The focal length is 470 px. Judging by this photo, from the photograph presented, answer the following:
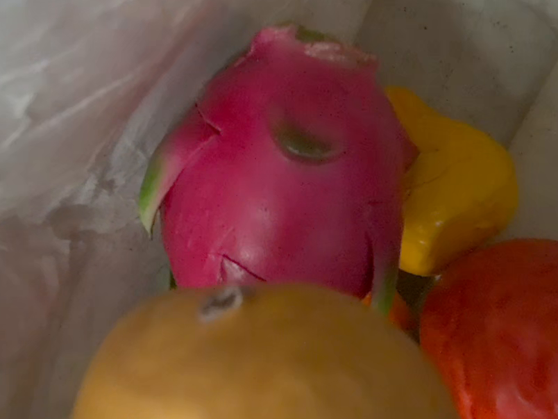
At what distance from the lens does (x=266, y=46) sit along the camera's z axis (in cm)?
15.3

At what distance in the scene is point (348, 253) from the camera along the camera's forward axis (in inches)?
5.58

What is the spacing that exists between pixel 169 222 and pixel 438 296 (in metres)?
0.100

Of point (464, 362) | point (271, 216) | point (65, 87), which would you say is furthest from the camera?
point (464, 362)

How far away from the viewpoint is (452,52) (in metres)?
0.239

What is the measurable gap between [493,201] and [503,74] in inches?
3.27

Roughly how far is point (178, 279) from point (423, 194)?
0.096 m

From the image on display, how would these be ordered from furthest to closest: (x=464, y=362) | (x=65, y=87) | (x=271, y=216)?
(x=464, y=362), (x=271, y=216), (x=65, y=87)

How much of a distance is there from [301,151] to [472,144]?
8.5 centimetres

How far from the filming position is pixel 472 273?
0.164m

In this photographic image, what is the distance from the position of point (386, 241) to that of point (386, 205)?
1.1 cm

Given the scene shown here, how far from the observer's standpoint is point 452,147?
0.185 m

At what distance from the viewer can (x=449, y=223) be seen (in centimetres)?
18.1

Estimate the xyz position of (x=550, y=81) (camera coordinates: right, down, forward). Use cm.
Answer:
(12.7, -5.6, 22.9)

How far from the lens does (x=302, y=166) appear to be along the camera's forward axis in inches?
5.34

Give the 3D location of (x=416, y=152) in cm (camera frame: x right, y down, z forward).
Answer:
(5.2, -2.0, 18.2)

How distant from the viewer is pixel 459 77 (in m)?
0.239

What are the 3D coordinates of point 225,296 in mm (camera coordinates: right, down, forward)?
(-7, 11, 60)

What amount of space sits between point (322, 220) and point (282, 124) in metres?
0.029

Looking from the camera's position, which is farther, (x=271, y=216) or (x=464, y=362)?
(x=464, y=362)

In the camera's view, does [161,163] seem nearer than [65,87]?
No

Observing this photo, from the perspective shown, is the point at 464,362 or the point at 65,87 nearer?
the point at 65,87

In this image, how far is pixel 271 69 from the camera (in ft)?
0.480
